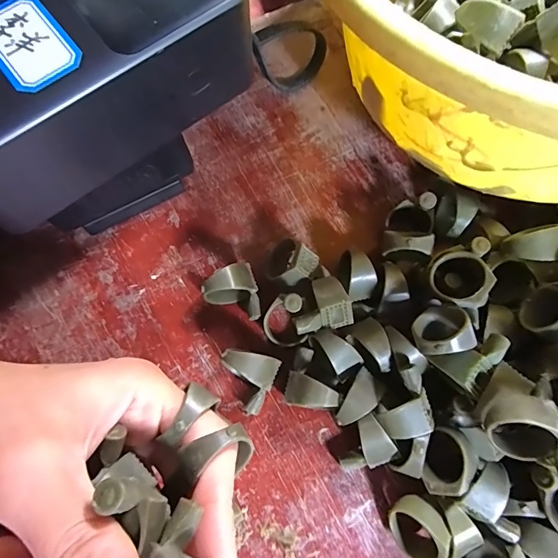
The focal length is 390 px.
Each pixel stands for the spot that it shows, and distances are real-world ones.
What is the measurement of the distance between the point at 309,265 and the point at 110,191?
10.5 cm

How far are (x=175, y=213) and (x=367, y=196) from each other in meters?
0.112

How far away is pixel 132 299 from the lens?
0.207 metres

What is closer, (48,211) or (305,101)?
(48,211)

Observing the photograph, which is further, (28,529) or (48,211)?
(48,211)

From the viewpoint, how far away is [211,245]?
8.50 inches

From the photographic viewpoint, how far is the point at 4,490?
9.7 centimetres

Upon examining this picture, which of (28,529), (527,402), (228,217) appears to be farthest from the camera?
(228,217)

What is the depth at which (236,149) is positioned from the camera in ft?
0.762

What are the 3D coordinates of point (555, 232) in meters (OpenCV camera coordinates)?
(0.123, -0.021, 0.172)

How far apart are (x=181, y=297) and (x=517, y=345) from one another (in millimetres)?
167

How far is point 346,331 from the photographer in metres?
0.190

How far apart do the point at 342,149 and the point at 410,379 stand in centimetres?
14.0

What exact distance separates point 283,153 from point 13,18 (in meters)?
0.138

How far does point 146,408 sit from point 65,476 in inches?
1.32

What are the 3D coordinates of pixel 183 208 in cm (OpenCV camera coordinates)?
(-5.5, -4.1, 22.1)

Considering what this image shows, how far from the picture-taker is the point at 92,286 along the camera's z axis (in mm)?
209

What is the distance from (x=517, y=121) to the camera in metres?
0.116

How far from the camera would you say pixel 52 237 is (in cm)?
21.4

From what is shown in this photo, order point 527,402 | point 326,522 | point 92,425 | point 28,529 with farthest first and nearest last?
point 326,522
point 527,402
point 92,425
point 28,529

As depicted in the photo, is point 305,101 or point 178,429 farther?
point 305,101

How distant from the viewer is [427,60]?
0.119m

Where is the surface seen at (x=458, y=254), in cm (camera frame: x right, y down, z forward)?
(8.4, -1.1, 18.0)
